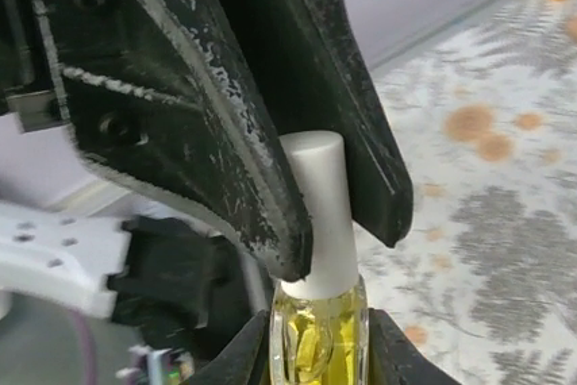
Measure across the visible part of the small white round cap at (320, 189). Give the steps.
Real size ≈ 3.4 cm
Endpoints: (320, 131), (320, 299)
Size in pixels = 299 - 131 = 168 px
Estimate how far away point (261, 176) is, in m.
0.099
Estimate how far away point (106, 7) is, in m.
0.131
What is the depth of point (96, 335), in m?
0.620
